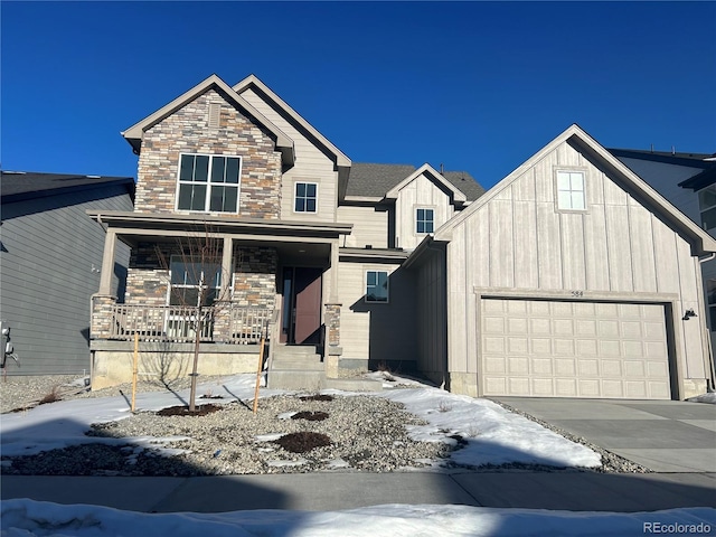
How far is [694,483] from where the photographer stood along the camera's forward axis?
4.71m

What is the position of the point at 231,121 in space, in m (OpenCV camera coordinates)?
(-3.72, -4.31, 13.73)

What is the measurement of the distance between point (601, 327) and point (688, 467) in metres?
5.89

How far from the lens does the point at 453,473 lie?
4.83 m

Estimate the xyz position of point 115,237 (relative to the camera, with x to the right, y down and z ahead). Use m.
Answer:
(-6.08, -0.77, 11.76)

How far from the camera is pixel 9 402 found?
8.98 metres

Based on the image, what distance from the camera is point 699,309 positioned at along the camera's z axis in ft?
35.5

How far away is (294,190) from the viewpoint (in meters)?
14.6

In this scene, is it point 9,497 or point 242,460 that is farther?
point 242,460

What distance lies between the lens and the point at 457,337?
10.4 meters

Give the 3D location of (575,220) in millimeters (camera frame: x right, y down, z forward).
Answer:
(5165, -1129, 11117)

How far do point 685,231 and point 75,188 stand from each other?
54.9 ft

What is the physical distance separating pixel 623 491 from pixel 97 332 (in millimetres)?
10717

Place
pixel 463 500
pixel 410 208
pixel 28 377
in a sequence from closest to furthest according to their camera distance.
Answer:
pixel 463 500 < pixel 28 377 < pixel 410 208

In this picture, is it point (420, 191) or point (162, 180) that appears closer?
point (162, 180)

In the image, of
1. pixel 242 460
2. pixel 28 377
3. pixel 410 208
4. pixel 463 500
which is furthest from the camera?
pixel 410 208

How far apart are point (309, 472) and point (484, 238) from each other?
7540 mm

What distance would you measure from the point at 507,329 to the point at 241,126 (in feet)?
30.5

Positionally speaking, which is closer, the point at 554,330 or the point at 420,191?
the point at 554,330

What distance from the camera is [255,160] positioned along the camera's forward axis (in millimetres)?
13508

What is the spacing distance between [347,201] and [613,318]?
9.72 metres

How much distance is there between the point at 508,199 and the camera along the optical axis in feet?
36.6

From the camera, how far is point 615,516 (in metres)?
3.43
